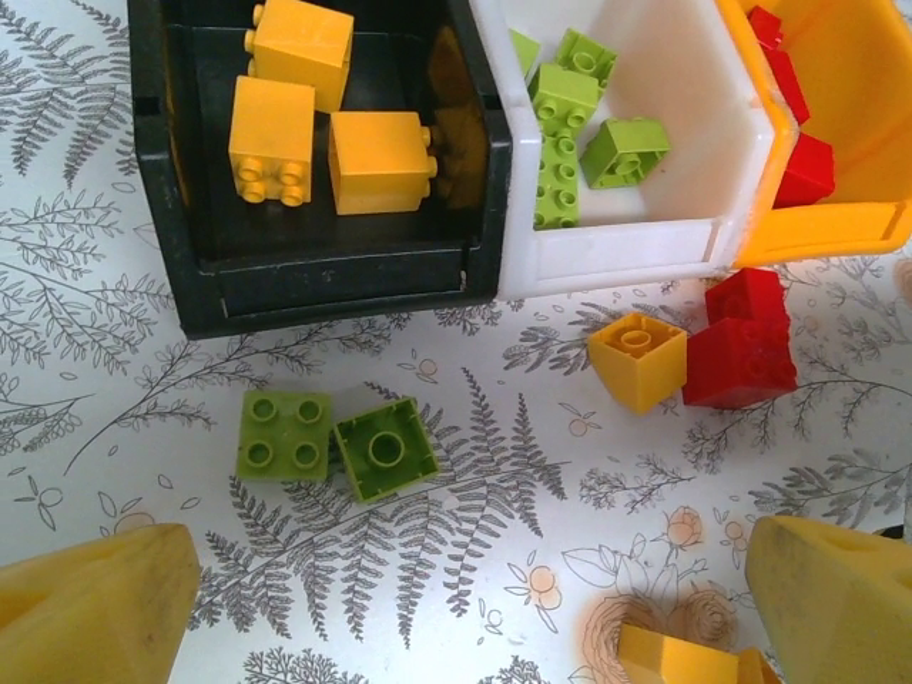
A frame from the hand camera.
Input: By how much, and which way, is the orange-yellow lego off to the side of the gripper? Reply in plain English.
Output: About 2.9 inches right, I think.
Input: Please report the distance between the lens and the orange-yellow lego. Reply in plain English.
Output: Estimated at 9.3 inches.
